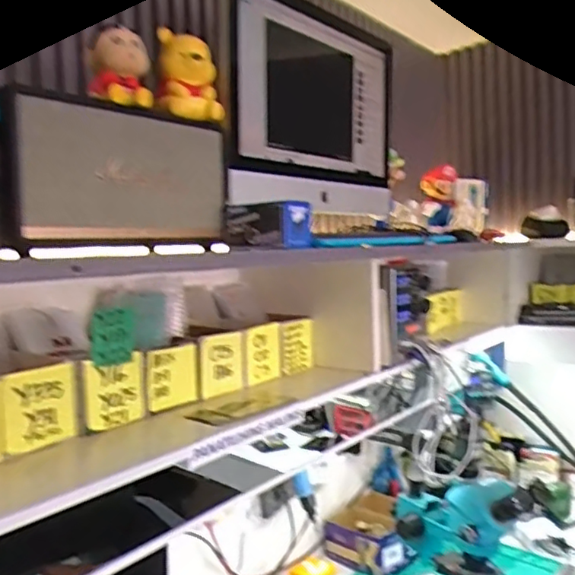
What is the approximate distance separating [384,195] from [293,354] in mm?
455

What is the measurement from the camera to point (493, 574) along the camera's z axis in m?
1.137

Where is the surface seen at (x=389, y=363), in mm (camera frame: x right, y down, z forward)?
(177, 131, 1042)

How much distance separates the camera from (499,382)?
1653 mm

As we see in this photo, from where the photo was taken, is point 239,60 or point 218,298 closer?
point 239,60

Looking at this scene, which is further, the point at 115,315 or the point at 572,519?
the point at 572,519

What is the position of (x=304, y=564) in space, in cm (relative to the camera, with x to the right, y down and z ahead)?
(3.9, 63.0, 136.8)

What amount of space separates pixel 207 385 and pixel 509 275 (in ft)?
3.180

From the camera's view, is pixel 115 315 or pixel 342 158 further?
pixel 342 158

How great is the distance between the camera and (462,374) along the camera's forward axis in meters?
1.348

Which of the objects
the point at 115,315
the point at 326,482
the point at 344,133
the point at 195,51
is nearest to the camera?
the point at 115,315

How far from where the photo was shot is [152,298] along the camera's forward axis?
34.96 inches

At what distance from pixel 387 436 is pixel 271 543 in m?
0.399

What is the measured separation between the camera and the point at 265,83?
0.979 m

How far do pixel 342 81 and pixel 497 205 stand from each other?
842 mm

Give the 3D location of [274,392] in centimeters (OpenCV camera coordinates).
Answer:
(-2.2, 17.2, 98.2)

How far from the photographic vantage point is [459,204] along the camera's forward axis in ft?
5.190

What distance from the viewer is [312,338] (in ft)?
3.604

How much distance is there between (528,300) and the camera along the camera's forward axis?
158.6 centimetres

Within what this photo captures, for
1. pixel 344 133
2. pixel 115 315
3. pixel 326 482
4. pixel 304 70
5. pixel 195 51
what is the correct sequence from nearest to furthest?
pixel 115 315, pixel 195 51, pixel 304 70, pixel 344 133, pixel 326 482

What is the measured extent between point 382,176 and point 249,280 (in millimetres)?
387

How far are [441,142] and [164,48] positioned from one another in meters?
1.160

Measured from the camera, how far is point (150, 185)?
77.8 centimetres
